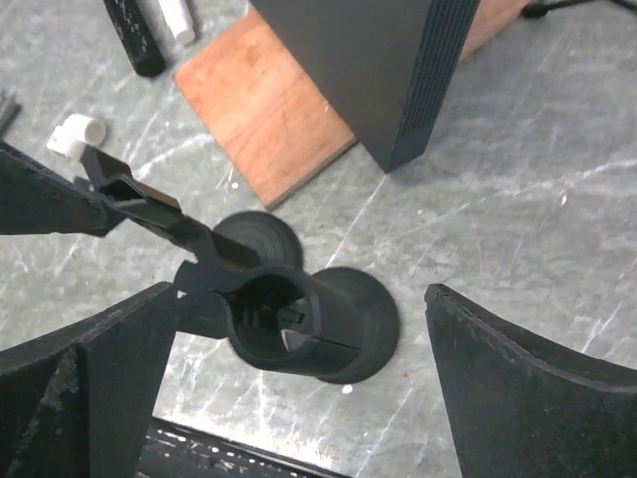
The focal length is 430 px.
Is the distance from the camera to point (x=538, y=112) greater than the distance to point (x=24, y=259)? Nope.
Report the depth value at point (x=507, y=194). 40.7 cm.
Depth reading at point (x=466, y=311)? 11.3 cm.
Point (x=604, y=235) is less than 17 cm from camera, true? Nope.
Pick the farther one: point (x=38, y=399) or point (x=213, y=49). Point (x=213, y=49).
Kindly provide the distance between point (x=24, y=259) and point (x=213, y=49). 34.7 cm.
